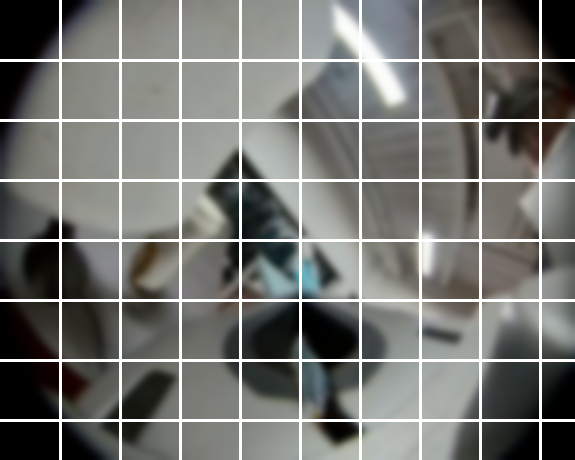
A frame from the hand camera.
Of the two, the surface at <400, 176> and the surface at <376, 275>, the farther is the surface at <376, 275>.
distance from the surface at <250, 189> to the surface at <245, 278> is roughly 5 feet
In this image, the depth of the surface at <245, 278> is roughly 3 feet.
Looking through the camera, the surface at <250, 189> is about 7 feet away.
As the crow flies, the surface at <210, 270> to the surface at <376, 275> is 13 feet.
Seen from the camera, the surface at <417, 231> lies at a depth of 7 feet.
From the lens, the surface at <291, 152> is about 6 feet away.
